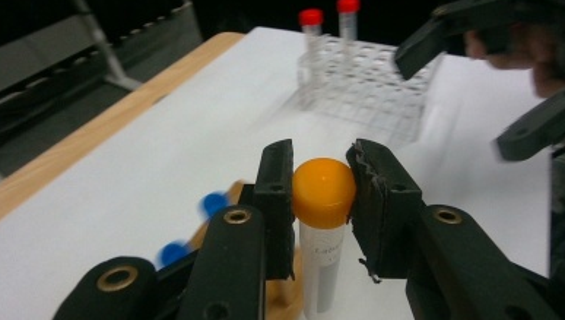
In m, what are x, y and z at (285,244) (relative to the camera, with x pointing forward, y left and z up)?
(0.080, -0.001, -0.021)

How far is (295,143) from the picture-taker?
1.268 ft

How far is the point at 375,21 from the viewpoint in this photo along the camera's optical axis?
1009mm

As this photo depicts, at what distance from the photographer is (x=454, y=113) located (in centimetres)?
39.1

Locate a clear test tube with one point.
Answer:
[320,272]

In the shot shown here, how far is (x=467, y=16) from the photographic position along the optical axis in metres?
0.202

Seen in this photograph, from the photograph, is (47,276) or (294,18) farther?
(294,18)

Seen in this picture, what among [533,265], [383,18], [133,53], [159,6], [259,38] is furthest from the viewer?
[159,6]

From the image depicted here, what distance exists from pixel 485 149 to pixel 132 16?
7.878 feet

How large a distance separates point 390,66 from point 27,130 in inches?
71.32

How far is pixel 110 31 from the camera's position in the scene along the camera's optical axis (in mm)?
2069

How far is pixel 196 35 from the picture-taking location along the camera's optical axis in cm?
210.5

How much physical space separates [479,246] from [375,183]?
0.026 meters

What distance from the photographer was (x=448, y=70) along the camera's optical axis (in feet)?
1.496

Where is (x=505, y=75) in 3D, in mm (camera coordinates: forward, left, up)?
(433, -316, 120)

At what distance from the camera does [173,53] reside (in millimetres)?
1968

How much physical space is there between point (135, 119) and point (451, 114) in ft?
1.489

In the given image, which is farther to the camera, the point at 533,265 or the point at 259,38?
the point at 259,38
